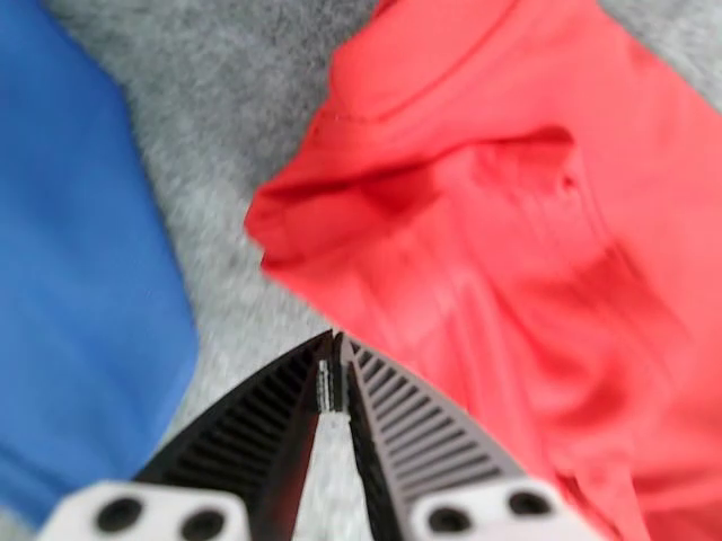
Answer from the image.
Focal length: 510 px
- nearer the camera, point (459,463) or the blue shirt located at (79,260): point (459,463)
- point (54,388) distance from lens (centimetres): 17.1
- point (140,440) or point (666,35) farther away: point (140,440)
- Euclidean distance point (459,463) to the blue shirt located at (79,260) (centimetres): 12.9
- sensor-to-point (693,136) distance (centimetres): 15.0
